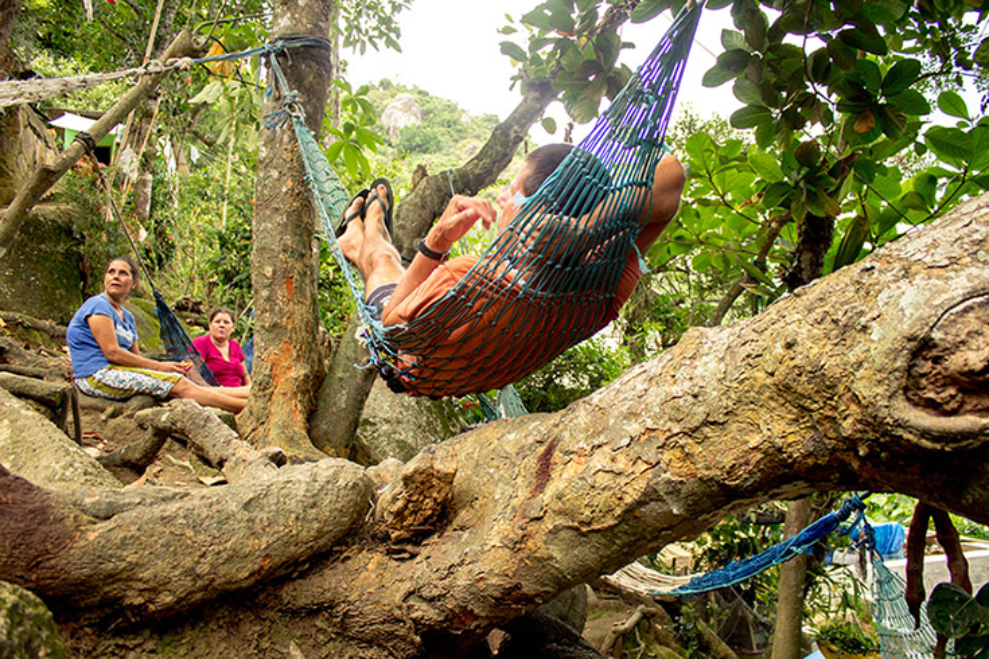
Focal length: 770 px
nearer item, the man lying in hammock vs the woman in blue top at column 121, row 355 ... The man lying in hammock.
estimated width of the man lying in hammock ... 0.52 m.
